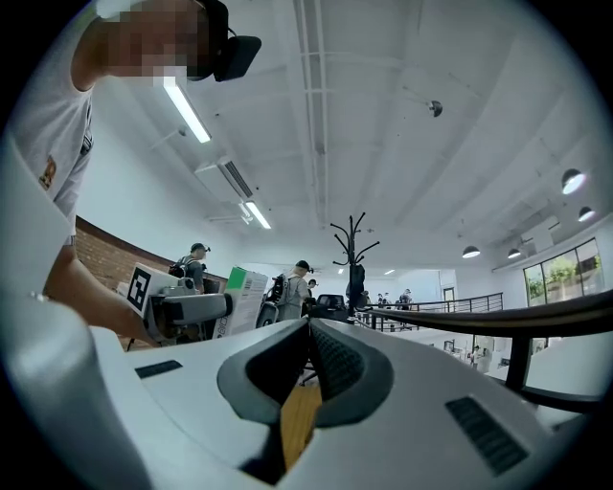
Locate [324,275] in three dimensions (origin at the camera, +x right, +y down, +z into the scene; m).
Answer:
(0.658, 1.200, 5.502)

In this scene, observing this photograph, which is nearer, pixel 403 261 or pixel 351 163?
pixel 351 163

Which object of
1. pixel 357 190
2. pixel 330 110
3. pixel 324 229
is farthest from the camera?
pixel 324 229

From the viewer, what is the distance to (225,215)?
4.342 metres

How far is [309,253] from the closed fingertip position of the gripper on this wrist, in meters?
5.190

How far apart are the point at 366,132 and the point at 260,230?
482.6 centimetres

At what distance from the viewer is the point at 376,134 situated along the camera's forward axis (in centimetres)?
223.5

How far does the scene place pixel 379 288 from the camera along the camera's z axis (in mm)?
5244

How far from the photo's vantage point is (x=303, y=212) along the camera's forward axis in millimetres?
4641

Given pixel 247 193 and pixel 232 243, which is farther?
pixel 232 243

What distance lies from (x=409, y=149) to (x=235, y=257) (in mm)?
6218

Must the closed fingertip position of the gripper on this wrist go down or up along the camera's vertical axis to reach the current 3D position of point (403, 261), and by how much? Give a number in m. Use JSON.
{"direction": "down", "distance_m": 0.617}

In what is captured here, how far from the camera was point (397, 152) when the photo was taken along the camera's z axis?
8.192 ft

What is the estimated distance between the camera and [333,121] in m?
2.115

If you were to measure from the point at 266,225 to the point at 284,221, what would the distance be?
1.054 metres

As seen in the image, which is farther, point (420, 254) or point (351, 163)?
point (420, 254)

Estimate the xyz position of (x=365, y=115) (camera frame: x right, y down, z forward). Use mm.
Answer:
(1028, -2286, 1940)

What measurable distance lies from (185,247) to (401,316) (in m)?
4.595

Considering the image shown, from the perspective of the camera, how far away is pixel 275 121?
6.958ft

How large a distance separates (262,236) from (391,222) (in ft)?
16.202

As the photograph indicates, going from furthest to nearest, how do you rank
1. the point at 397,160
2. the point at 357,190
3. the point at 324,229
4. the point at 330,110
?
the point at 324,229
the point at 357,190
the point at 397,160
the point at 330,110

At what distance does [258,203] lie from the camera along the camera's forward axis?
4102 millimetres

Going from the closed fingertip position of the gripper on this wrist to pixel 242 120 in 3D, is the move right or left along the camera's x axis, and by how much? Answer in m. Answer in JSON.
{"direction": "left", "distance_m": 1.189}

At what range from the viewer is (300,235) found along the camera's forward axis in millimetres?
5441

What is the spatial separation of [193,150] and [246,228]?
3393mm

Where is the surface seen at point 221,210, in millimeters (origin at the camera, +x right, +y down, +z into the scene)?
(-2837, -1140, 4316)

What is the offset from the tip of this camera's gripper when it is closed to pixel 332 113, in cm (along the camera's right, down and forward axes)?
(45.3, -234.3, 187.9)
